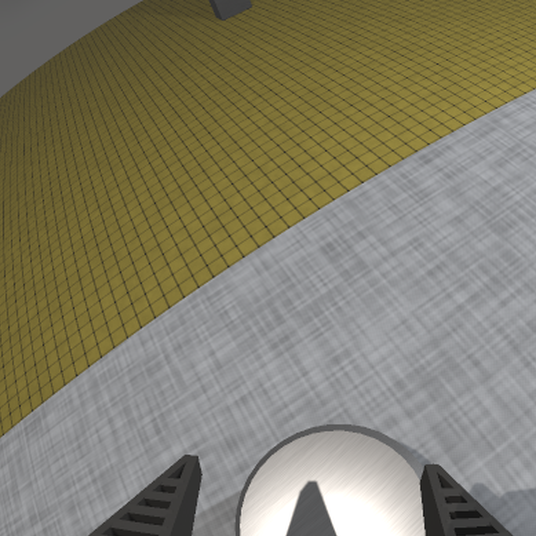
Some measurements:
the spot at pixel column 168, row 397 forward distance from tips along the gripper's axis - 4 inches
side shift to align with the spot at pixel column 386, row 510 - right by 1 inch
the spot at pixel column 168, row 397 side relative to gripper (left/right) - left
